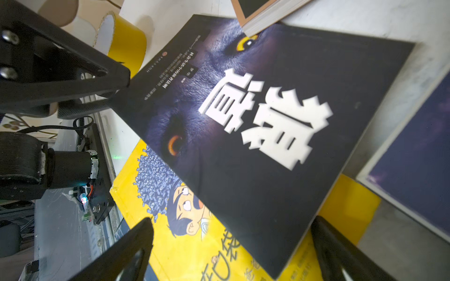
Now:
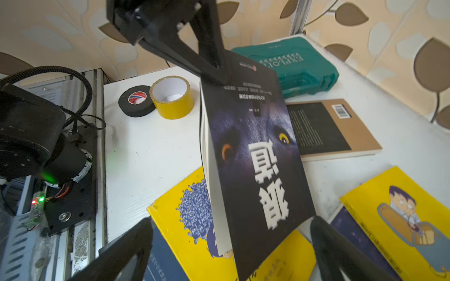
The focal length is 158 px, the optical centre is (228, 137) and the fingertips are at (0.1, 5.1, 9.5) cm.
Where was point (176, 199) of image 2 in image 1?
[132, 172]
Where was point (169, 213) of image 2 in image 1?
[127, 192]
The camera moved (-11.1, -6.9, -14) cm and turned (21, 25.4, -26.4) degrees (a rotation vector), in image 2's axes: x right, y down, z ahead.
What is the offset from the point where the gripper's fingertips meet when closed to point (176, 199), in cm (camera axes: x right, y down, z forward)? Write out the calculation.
In image 1: (132, 172)
Lens distortion: small
Corrected for the turn = (132, 172) rotated by (-21, -25.4, 26.4) degrees = (-74, 171)
Parallax in x = -74 - 176 = -250 px
Pixels from centre = -74 - 228 = -302 px
Depth = (focal length * move right - pixels from centre * move ahead) / parallax = (158 * (-11.1) - (-302) * (-14)) / (-250) = (-1753.8 - 4228) / (-250) = -5981.8 / (-250) = 23.9 cm
Right of the camera ~ -8.0 cm
Down from the camera ~ 8.8 cm
From the fingertips = (right, down, depth) - fingertips = (-8.0, 8.8, 23.9) - (0.1, 5.1, 9.5) = (-8.1, 3.7, 14.4) cm
If I closed now, would that point be between the fingertips? no
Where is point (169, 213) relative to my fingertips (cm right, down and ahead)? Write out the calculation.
In image 1: (127, 192)
Lens distortion: small
Corrected for the turn = (127, 192) rotated by (-21, -25.4, 26.4) degrees = (-137, 205)
Parallax in x = -137 - 169 = -306 px
Pixels from centre = -137 - 228 = -365 px
Depth = (focal length * move right - pixels from centre * move ahead) / parallax = (158 * (-11.1) - (-365) * (-14)) / (-306) = (-1753.8 - 5110) / (-306) = -6863.8 / (-306) = 22.4 cm
Right of the camera ~ -8.5 cm
Down from the camera ~ 10.1 cm
From the fingertips = (right, down, depth) - fingertips = (-8.5, 10.1, 22.4) - (0.1, 5.1, 9.5) = (-8.6, 5.0, 12.9) cm
If I closed now, would that point be between the fingertips? no
